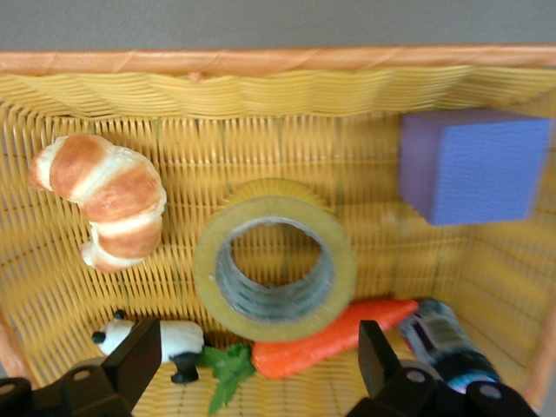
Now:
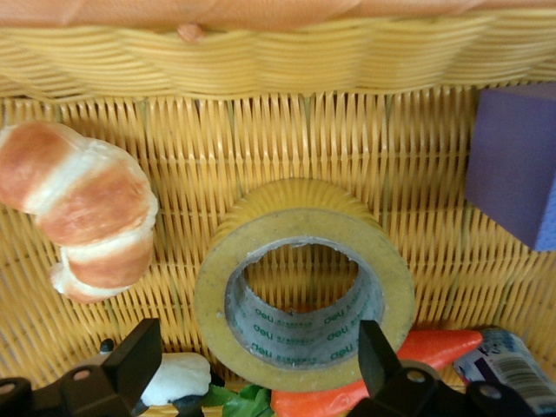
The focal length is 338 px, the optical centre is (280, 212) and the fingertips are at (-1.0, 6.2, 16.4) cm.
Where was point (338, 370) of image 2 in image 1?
[302, 323]
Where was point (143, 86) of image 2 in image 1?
[158, 109]
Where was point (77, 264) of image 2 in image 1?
[106, 238]
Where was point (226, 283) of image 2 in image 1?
[217, 252]
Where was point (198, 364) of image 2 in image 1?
[194, 329]
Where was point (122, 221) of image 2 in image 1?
[142, 205]
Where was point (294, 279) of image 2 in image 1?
[270, 259]
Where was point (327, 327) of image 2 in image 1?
[296, 295]
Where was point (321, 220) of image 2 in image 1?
[285, 205]
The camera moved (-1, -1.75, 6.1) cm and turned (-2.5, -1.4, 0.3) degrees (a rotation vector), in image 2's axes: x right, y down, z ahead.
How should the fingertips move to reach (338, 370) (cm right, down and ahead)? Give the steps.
Match in image 1: (302, 323)
Lens distortion: small
Corrected for the turn = (302, 323) rotated by (2.5, 1.4, -0.3) degrees = (311, 307)
Shift in y = 307 − 370 = -63 px
Pixels from centre = 307 − 212 = 95 px
Depth = (focal length × move down − pixels from centre × move ahead) / shift = (338 × (-1.75) − 95 × 6.1) / (-63) = (-591.5 − 579.5) / (-63) = -1171 / (-63) = 18.6 cm
Right of the camera = (x − centre x) × depth / focal length = (338 − 280) × 18.6 / 338 = 3.2 cm
Down from the camera = (y − centre y) × depth / focal length = (370 − 212) × 18.6 / 338 = 8.7 cm
Offset = (right, down, depth) − fingertips = (3.2, 8.7, 18.6) − (-1.0, 6.2, 16.4) = (4.2, 2.5, 2.2) cm
Would the fingertips close on that exact spot? no
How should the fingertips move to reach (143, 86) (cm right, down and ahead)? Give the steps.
Match in image 1: (158, 109)
Lens distortion: small
Corrected for the turn = (158, 109) rotated by (2.5, 1.4, -0.3) degrees = (165, 94)
Shift in x = 165 − 143 = 22 px
Pixels from centre = 165 − 280 = -115 px
Depth = (focal length × move right − pixels from centre × move ahead) / shift = (338 × (-1) − (-115) × 6.1) / 22 = (-338 − (-701.5)) / 22 = 363.5 / 22 = 16.5 cm
Right of the camera = (x − centre x) × depth / focal length = (143 − 280) × 16.5 / 338 = -6.7 cm
Down from the camera = (y − centre y) × depth / focal length = (86 − 212) × 16.5 / 338 = -6.2 cm
Offset = (right, down, depth) − fingertips = (-6.7, -6.2, 16.5) − (-1.0, 6.2, 16.4) = (-5.7, -12.4, 0.1) cm
Would the fingertips close on that exact spot? no
